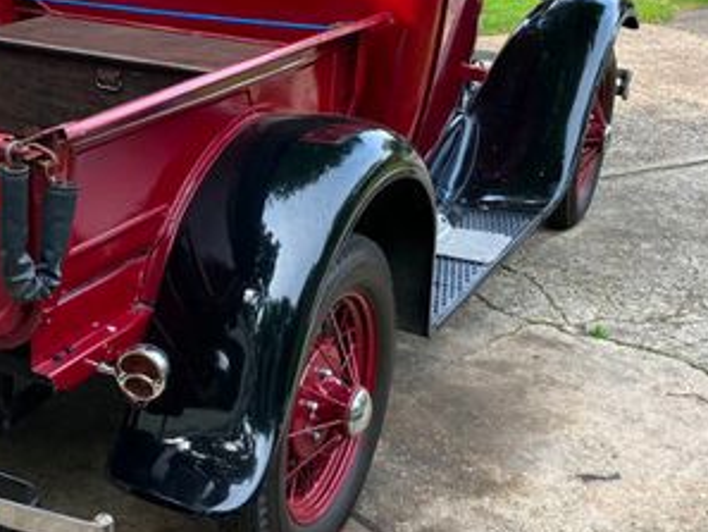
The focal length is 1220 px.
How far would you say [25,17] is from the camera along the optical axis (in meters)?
4.04

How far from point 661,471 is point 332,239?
1.39m

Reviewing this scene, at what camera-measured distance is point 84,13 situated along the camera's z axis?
395cm

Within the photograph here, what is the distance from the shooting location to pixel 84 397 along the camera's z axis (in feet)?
11.8

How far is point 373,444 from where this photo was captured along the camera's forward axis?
3180 millimetres

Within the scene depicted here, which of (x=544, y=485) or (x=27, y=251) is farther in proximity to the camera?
(x=544, y=485)

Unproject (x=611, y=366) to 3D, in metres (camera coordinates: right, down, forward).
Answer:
(0.84, 0.33, 4.17)

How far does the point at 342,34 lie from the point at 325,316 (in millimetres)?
912

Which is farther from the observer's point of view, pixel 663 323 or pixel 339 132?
pixel 663 323

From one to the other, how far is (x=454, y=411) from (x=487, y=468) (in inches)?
12.8

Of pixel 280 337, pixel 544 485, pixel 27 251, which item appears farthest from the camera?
pixel 544 485

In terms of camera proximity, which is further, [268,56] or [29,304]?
[268,56]

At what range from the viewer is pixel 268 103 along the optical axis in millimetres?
2976

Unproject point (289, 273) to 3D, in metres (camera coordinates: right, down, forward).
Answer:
(-0.14, 0.01, 2.60)

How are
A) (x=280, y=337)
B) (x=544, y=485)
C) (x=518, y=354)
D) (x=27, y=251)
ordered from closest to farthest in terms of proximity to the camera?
(x=27, y=251), (x=280, y=337), (x=544, y=485), (x=518, y=354)

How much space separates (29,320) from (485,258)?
2158 millimetres

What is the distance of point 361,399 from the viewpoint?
2962 mm

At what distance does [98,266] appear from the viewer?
2398 mm

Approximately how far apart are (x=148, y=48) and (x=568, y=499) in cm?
168

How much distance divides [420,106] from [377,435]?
116cm

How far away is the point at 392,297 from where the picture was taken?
124 inches

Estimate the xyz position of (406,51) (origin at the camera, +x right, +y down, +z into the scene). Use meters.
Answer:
(0.16, -0.65, 3.70)

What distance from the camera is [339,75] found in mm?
3490
